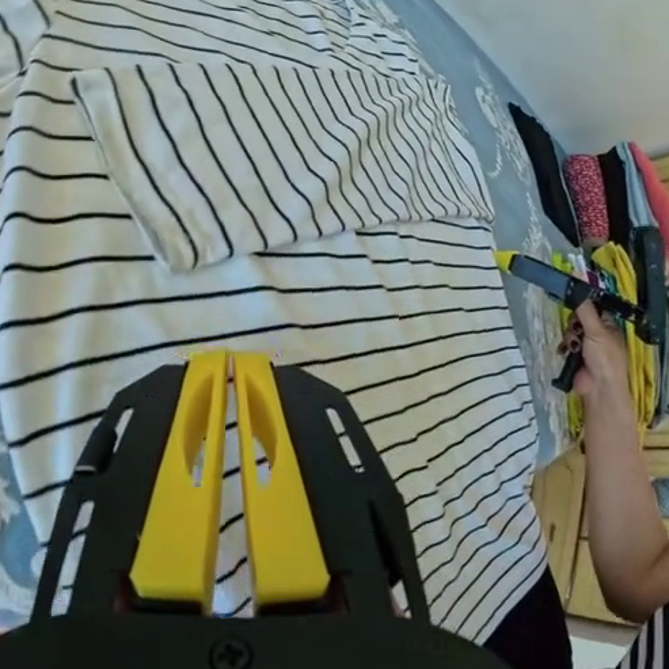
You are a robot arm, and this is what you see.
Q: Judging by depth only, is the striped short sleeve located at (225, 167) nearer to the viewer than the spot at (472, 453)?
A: yes
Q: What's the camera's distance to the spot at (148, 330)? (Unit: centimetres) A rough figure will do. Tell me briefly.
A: From where the picture was taken, the spot at (148, 330) is about 18 cm away.
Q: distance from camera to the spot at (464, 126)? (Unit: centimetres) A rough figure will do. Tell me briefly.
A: Relative to the camera, the spot at (464, 126) sits at a depth of 61 cm.
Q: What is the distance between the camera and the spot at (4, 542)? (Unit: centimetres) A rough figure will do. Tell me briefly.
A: Along the camera's viewing axis, the spot at (4, 542) is 11 cm out.
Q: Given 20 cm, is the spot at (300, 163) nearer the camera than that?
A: no
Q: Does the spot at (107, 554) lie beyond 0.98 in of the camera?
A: yes
